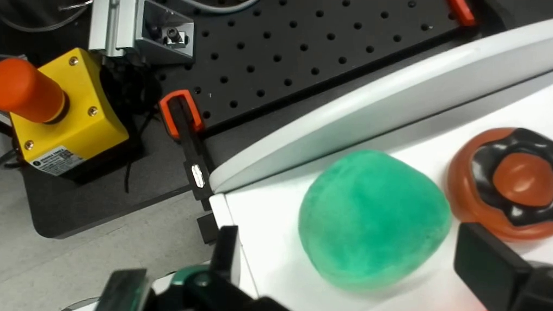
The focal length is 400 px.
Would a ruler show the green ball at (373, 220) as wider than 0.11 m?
No

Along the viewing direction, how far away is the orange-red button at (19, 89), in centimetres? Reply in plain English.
In camera coordinates, the orange-red button at (19, 89) has a depth of 26.7 cm.

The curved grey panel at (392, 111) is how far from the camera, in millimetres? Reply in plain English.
From the viewpoint of this photo, the curved grey panel at (392, 111) is 203 mm away.

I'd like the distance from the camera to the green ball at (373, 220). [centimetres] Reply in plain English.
Relative to the camera, the green ball at (373, 220) sits at a depth of 16.1 cm.

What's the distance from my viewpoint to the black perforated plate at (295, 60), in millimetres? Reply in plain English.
From where the picture was taken, the black perforated plate at (295, 60) is about 351 mm away.

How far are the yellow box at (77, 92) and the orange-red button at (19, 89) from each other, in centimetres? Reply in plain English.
The distance separating the yellow box at (77, 92) and the orange-red button at (19, 89) is roughly 4.8 cm.

